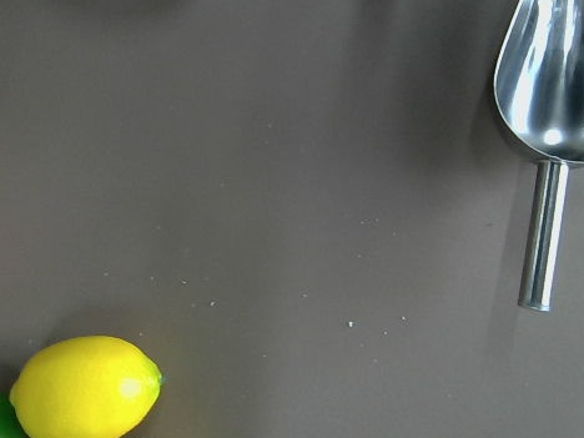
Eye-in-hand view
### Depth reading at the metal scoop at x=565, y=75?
Around 15.0 inches.

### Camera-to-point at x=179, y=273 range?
16.2 inches, roughly.

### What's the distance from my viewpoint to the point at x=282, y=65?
Its depth is about 16.1 inches.

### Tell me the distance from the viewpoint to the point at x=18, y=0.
16.4 inches, roughly.

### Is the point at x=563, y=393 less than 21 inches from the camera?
Yes.

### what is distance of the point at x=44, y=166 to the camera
It's 16.3 inches away.

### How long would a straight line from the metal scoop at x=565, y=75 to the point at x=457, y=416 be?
My estimate is 9.6 inches.

